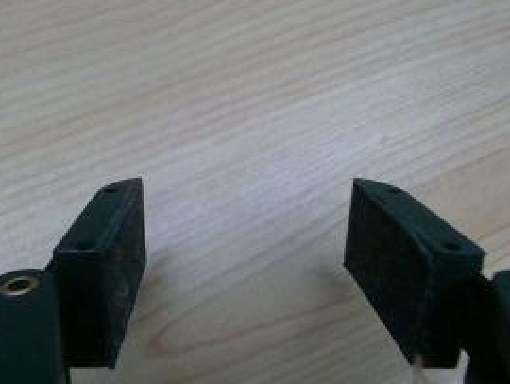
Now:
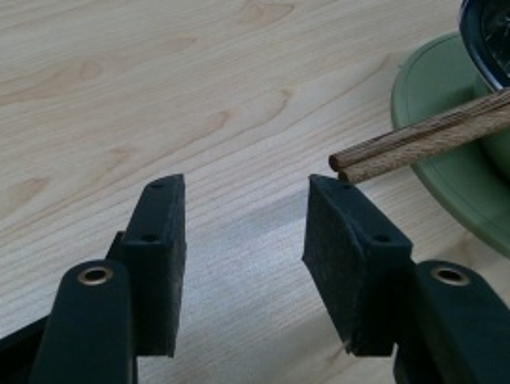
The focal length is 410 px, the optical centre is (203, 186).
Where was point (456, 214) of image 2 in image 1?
out of view
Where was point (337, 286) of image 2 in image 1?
on the gripper
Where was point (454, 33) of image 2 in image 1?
out of view
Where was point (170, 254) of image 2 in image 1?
on the gripper
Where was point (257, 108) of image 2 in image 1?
out of view
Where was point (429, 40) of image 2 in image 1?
out of view
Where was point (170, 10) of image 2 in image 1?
out of view
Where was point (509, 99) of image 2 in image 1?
out of view
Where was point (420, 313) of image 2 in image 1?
on the gripper
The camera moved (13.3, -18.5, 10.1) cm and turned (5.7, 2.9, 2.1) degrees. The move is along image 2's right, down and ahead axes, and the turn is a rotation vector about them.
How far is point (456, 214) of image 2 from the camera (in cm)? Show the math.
In image 1: out of view, so can't triangulate
Depth ≈ 15.6 cm
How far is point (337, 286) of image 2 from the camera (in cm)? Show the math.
In image 1: it moves with the camera, so can't triangulate
Depth ≈ 8.6 cm
